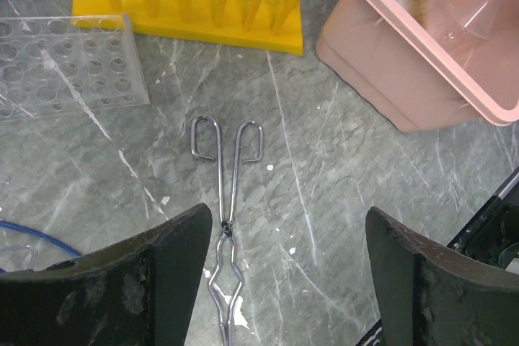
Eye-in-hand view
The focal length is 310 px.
lens-to-yellow tube stand at <243, 23> distance: 0.344 m
tool tip to the pink bin at <383, 53> along axis: 0.202 m
left/right shift for the pink bin at <383, 53>: right: 0.084 m
the yellow tube stand at <243, 23> lateral side relative to the gripper: left
